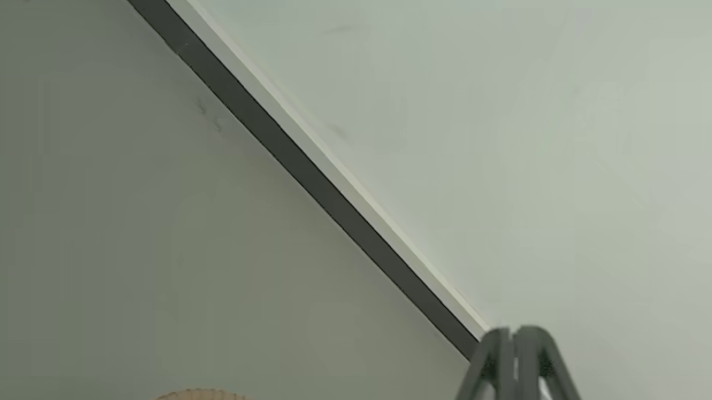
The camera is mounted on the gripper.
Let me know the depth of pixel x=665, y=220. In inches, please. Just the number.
25.4

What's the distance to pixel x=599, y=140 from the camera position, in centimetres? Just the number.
63.7

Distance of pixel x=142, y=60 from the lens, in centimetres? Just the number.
74.4

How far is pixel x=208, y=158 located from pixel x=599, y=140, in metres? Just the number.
0.459

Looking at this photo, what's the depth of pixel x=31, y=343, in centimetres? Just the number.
50.1

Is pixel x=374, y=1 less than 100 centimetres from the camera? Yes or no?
Yes

